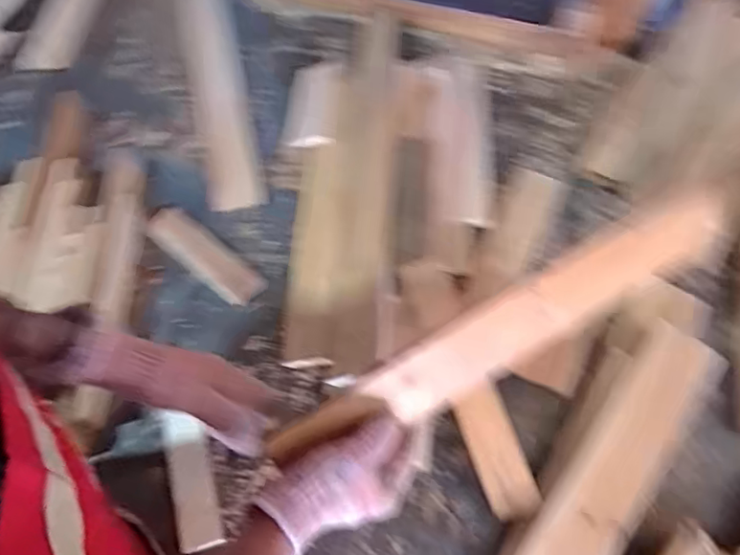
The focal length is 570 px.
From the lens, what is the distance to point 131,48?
1115 mm

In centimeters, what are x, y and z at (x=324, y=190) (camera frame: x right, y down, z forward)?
(-7.1, -13.3, 87.8)

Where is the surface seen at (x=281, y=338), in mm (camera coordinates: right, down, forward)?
(-120, 83, 776)

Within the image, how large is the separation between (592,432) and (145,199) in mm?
718

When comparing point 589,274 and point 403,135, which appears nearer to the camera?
point 589,274

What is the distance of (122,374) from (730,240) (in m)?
0.778

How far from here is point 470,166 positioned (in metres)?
0.833

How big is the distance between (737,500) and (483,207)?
0.484 m

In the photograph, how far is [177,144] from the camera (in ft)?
3.160

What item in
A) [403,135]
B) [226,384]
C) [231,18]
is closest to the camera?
[226,384]

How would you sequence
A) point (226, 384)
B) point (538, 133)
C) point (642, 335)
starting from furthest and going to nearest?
point (538, 133)
point (642, 335)
point (226, 384)

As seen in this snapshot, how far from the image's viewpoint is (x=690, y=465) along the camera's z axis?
682 mm

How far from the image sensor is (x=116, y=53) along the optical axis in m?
1.119

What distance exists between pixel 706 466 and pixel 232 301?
0.640 meters

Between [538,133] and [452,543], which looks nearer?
[452,543]

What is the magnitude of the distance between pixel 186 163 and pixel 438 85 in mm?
423

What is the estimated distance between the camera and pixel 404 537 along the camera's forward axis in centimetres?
65.8

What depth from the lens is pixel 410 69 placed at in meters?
0.914

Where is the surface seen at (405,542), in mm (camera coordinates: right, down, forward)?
(41, 304, 656)

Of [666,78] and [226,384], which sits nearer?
[226,384]

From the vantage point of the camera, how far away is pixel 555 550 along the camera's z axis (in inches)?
24.29

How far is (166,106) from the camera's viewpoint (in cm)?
100.0

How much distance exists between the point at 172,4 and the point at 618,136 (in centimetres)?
86.1
